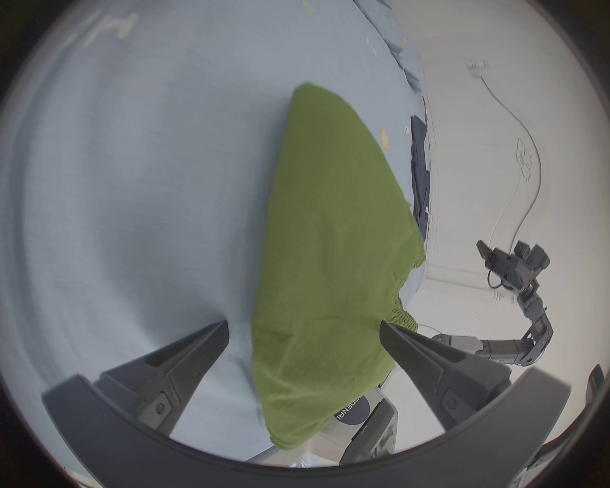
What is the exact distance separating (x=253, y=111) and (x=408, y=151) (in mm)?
433

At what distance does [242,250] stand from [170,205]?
44mm

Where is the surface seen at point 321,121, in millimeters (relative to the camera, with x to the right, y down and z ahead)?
(11, -77, 89)

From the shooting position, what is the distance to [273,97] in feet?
0.286

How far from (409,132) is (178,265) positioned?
0.561 meters

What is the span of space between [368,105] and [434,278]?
0.918m

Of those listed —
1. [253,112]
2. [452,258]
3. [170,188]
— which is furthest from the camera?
[452,258]

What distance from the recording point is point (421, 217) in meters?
0.442

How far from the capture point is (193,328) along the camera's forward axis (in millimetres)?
72

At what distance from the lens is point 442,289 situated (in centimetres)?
70.8

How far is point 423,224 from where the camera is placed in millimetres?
482

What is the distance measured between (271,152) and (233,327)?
11.1 centimetres

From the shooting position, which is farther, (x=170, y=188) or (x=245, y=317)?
(x=245, y=317)

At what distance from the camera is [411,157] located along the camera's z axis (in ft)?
1.227

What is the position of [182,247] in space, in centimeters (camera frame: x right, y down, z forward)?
(-5.8, 0.1, 6.7)

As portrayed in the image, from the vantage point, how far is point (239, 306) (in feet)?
0.300

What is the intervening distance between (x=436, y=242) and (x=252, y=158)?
97.4cm

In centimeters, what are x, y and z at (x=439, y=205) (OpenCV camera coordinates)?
(71.4, -20.6, 70.9)

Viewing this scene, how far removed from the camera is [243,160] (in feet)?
0.272

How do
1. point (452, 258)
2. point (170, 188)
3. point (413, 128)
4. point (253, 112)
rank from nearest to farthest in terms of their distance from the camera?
point (170, 188) < point (253, 112) < point (413, 128) < point (452, 258)

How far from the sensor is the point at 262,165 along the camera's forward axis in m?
0.092

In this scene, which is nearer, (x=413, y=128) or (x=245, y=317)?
(x=245, y=317)

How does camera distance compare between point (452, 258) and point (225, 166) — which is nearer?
point (225, 166)
